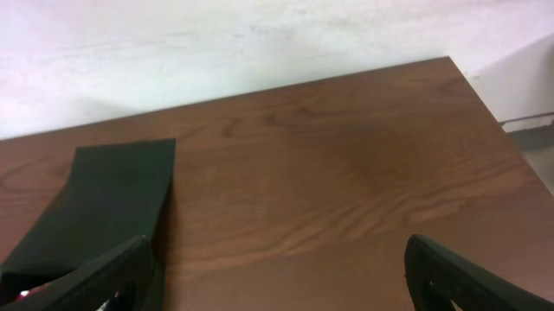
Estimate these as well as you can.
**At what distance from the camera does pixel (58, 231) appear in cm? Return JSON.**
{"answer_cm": 42.9}

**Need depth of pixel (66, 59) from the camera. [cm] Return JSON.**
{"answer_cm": 49.3}

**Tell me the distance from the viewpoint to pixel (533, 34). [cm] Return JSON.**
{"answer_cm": 68.0}

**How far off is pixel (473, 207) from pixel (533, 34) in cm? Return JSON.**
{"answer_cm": 51.4}

